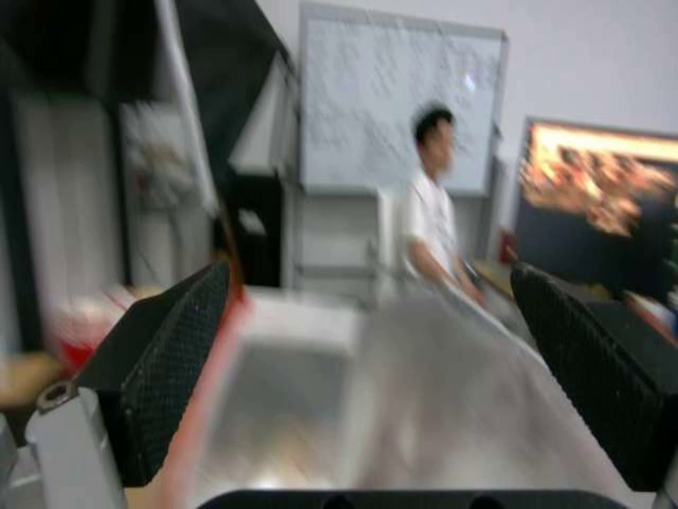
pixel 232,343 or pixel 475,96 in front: Pixel 232,343
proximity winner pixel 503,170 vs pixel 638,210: Pixel 638,210
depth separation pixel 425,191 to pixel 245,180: 0.77 m
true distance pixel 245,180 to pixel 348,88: 0.89 m
